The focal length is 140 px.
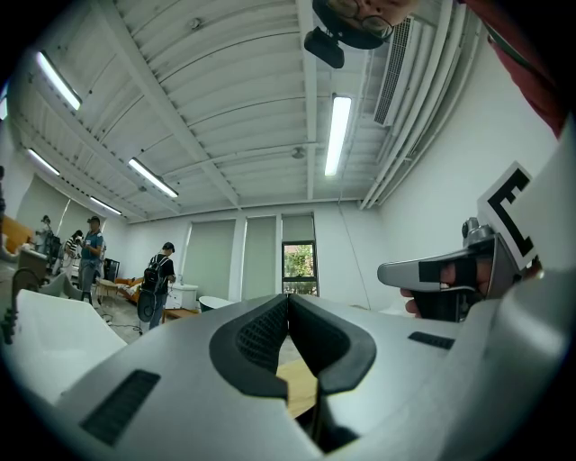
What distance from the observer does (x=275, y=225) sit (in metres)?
3.559

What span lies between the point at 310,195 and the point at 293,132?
1.381m

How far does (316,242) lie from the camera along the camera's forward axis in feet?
10.331

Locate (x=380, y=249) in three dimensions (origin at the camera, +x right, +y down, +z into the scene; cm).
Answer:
(216.6, 48.2, 285.9)

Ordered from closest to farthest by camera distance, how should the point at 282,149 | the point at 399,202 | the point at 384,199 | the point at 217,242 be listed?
the point at 282,149 < the point at 399,202 < the point at 384,199 < the point at 217,242

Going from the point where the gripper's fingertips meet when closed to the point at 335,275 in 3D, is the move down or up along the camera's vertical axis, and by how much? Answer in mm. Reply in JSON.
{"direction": "down", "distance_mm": 958}

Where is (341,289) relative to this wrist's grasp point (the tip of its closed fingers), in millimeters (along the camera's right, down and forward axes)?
(1138, 1254, 2605)

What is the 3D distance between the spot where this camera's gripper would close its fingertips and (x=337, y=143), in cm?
190.9

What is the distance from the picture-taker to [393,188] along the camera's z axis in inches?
89.06

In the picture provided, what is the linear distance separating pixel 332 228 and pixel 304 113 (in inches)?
96.64

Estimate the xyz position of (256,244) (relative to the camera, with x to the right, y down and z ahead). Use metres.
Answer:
(-0.844, 0.383, 3.424)

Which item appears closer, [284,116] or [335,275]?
[284,116]

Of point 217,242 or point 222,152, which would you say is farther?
point 217,242

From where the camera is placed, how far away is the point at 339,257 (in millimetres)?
2955

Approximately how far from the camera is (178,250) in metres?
3.435

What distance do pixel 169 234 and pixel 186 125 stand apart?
12.346 feet

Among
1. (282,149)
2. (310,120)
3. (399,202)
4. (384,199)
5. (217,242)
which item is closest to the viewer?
(310,120)

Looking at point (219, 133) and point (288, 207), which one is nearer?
point (219, 133)

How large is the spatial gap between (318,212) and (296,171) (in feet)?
4.388

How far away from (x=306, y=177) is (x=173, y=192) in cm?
274.8

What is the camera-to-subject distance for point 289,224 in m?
3.514

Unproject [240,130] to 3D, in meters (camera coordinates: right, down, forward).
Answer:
(-0.699, -1.449, 1.659)

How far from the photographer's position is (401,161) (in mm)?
1580

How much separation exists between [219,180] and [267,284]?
2.479 m

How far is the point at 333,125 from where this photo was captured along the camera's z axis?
1.383m

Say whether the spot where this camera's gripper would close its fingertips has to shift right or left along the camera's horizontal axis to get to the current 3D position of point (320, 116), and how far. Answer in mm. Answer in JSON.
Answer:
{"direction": "right", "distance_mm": 414}

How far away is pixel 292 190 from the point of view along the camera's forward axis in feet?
9.350
